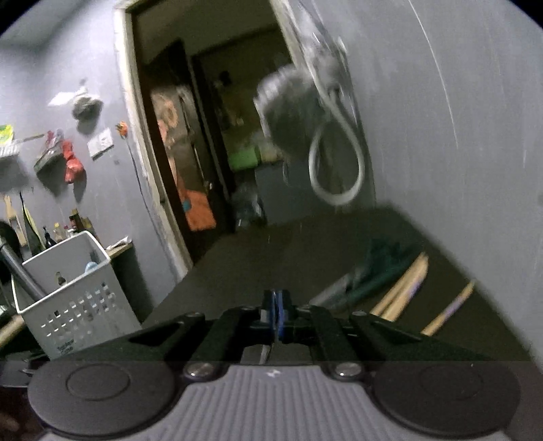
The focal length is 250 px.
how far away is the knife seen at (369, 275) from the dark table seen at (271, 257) roughly 8.4 in
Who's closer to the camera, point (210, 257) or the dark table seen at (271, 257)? the dark table seen at (271, 257)
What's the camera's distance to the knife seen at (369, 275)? roughly 12.6 in
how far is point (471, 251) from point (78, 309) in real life roughly 17.0 in
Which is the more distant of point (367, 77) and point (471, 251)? point (367, 77)
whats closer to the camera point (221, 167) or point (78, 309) point (78, 309)
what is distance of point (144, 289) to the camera roughly 46.5 in
